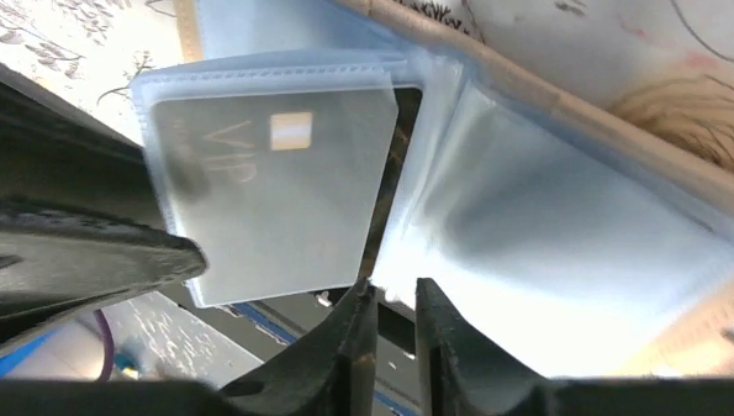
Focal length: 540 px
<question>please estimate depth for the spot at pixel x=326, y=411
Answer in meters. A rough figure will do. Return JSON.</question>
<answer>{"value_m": 0.07}</answer>
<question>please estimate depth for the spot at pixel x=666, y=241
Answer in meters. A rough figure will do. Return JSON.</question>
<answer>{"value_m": 0.11}</answer>
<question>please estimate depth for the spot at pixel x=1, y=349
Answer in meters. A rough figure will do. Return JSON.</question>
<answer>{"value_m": 0.11}</answer>
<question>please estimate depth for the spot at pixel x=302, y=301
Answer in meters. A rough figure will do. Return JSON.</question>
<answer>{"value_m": 0.25}</answer>
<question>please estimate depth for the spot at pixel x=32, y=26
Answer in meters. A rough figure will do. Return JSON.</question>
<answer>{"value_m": 0.21}</answer>
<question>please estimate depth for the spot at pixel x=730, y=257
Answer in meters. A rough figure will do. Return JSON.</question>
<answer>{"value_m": 0.10}</answer>
